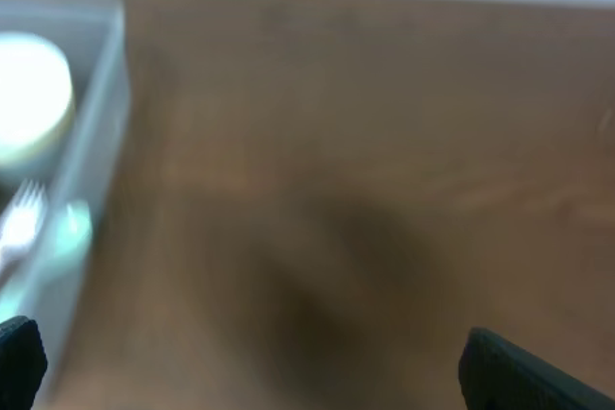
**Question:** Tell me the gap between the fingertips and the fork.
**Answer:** About 29.8 centimeters.

